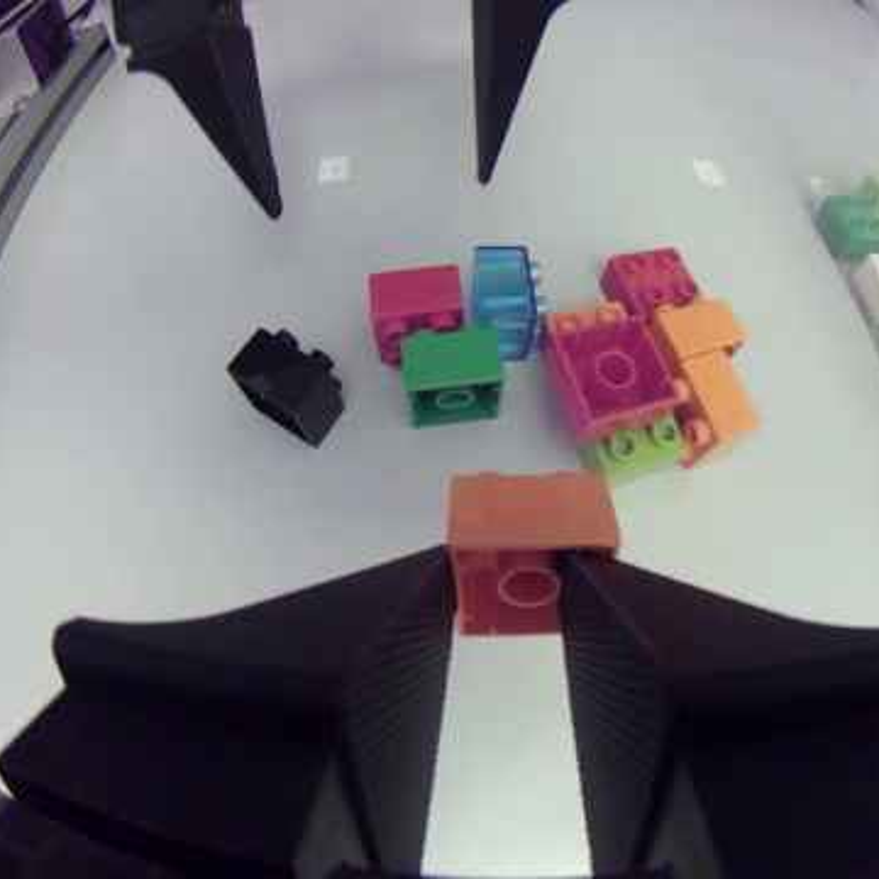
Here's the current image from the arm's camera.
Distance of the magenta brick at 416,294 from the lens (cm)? I'd estimate 18.3cm.
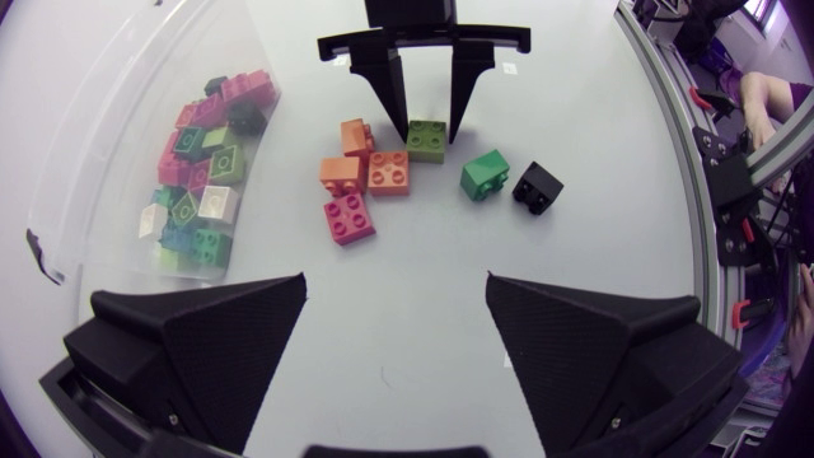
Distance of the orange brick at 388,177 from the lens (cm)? I'd estimate 22.6cm.
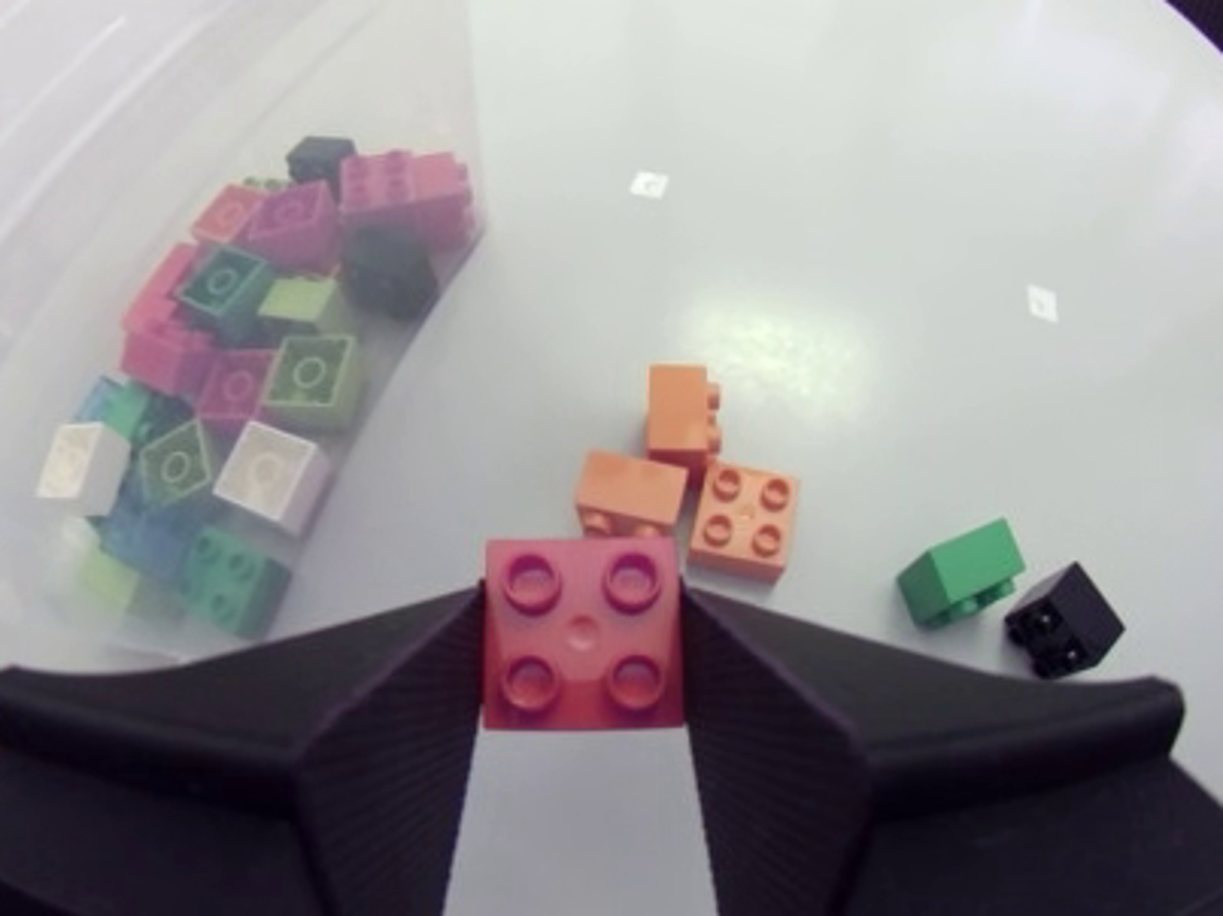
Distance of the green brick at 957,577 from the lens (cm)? I'd estimate 18.2cm.
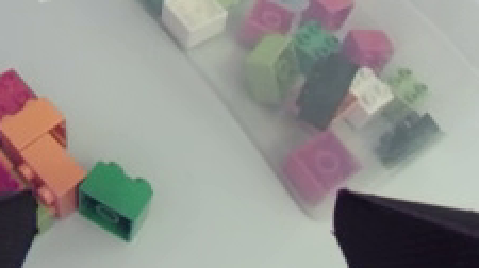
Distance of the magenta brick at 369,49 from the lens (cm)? I'd estimate 17.9cm.
